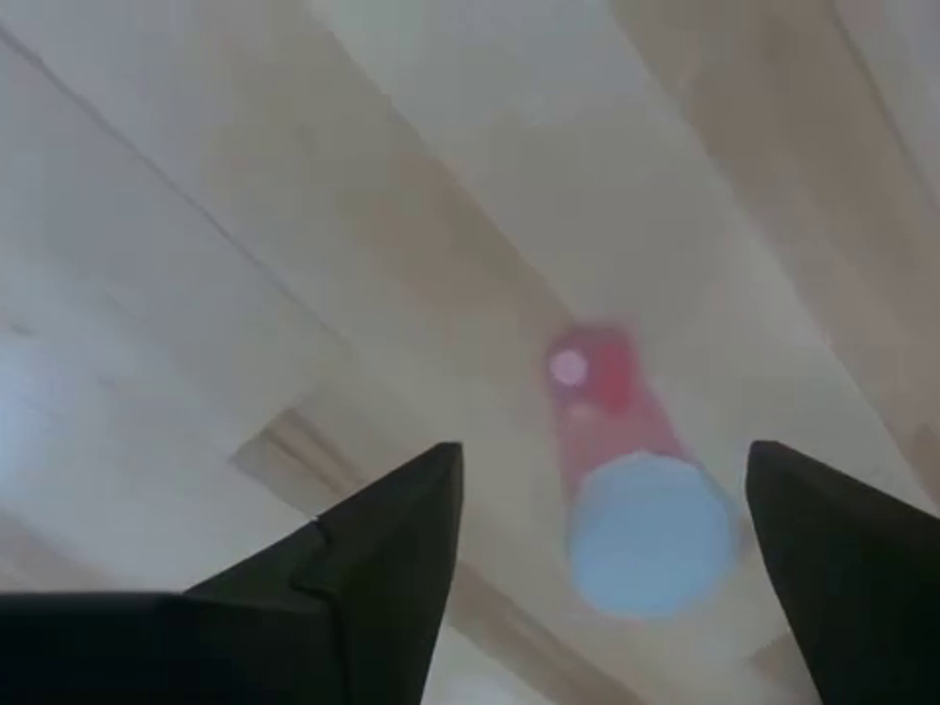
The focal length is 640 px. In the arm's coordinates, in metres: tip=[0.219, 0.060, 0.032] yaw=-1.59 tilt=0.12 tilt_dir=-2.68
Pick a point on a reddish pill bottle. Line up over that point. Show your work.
Reddish pill bottle: at (627, 492)
Where the gripper would land: (608, 464)
Offset right in the picture ≈ 0.001 m
Offset up in the picture ≈ 0.003 m
Picture right, in the arm's axes = (cos(yaw), sin(yaw)) = (cos(-1.59), sin(-1.59)) = (-0.019, -1.000)
Picture up, in the arm's axes = (-sin(yaw), cos(yaw)) = (1.000, -0.019)
Move = offset right × picture right + offset up × picture up = 0.001 × (-0.019, -1.000) + 0.003 × (1.000, -0.019) = (0.003, -0.001) m
New position = tip + move = (0.219, 0.060) + (0.003, -0.001) = (0.222, 0.059) m
Distance to move = √(0.003² + (-0.001)²) = 0.003 m
Lined up already (within 0.02 m)? 0.003 < 0.02, so yes
